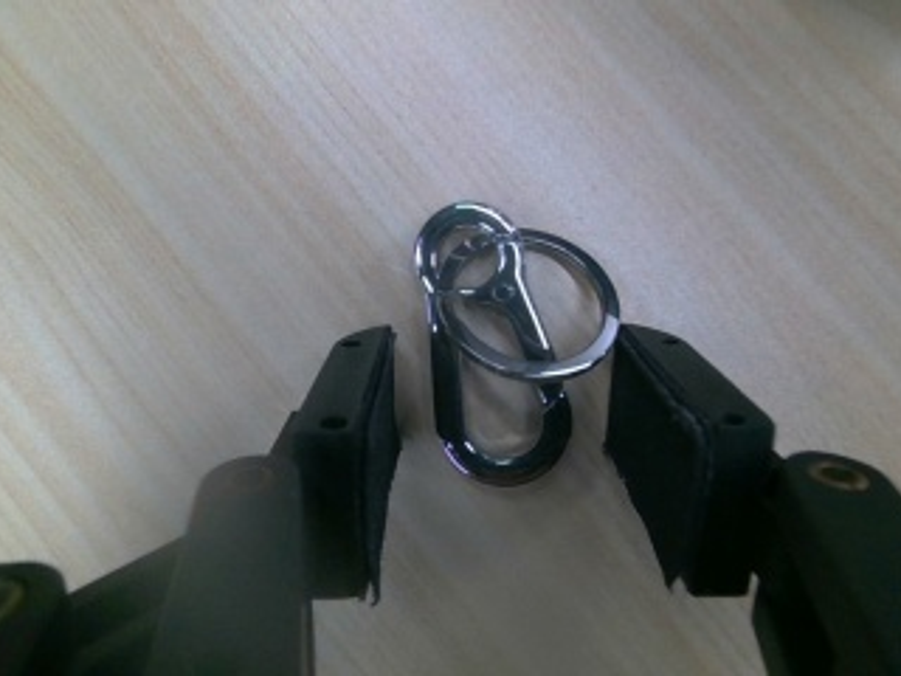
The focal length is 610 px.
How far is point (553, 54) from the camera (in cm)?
10.9
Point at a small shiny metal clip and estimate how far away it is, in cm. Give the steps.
Position in the image: (468, 218)
Endpoints: (445, 450), (540, 233)
Span in pixels = √((540 - 445)² + (450 - 233)²) = 237 px
Actual span ≈ 4.2 cm
Depth = focal length · actual span / span in pixels = 610 · 4.2 / 237 = 10.8 cm
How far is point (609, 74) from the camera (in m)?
0.11
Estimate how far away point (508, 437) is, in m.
0.11
